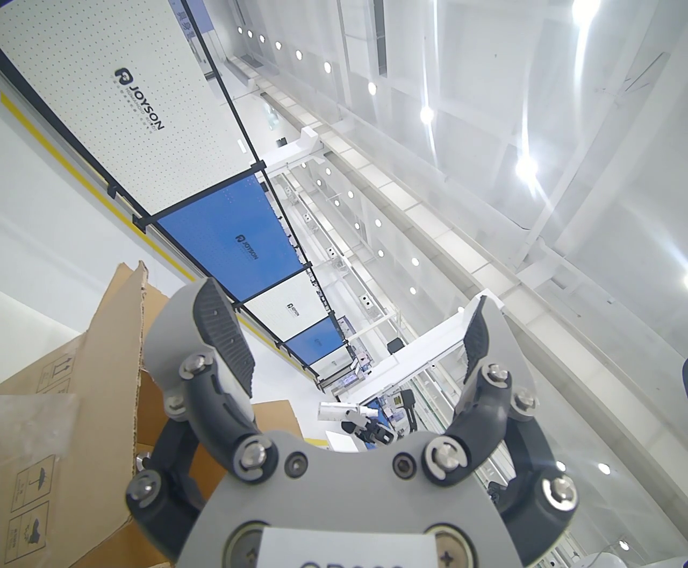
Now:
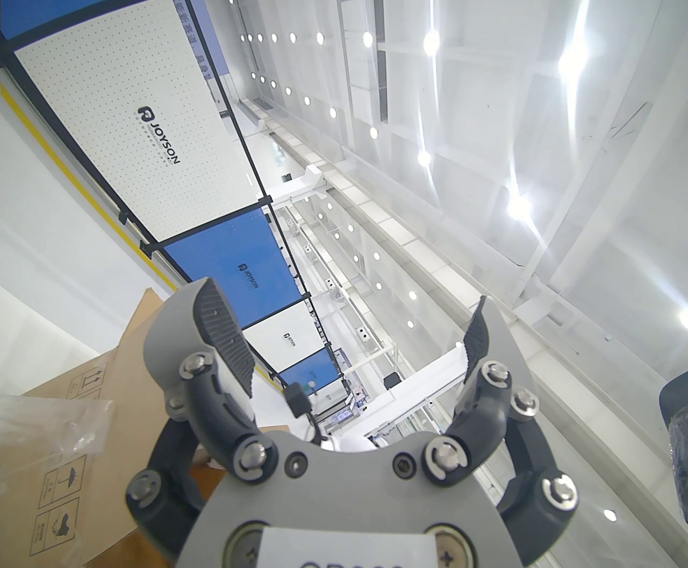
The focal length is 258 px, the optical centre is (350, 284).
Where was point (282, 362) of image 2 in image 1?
[287, 331]
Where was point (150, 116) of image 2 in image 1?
[128, 78]
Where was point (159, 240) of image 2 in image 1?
[151, 213]
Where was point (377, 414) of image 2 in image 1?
[381, 378]
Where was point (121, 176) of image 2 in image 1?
[104, 147]
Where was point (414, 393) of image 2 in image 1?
[416, 357]
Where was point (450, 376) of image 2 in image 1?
[452, 340]
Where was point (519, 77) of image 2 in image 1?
[528, 24]
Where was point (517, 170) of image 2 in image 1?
[528, 127]
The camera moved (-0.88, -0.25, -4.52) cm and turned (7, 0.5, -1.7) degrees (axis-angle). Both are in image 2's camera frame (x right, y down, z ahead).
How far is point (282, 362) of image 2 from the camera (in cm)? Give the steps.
In image 1: (287, 331)
Lens distortion: small
With the camera's turn undone = (287, 331) rotated by (-7, -0.5, 1.7) degrees = (281, 363)
Parallax in x = 281 - 282 = -1 px, too small to triangulate
Depth ≈ 432.3 cm
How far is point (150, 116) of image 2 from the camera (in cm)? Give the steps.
In image 1: (128, 78)
Lens distortion: too large to triangulate
Depth ≈ 166.2 cm
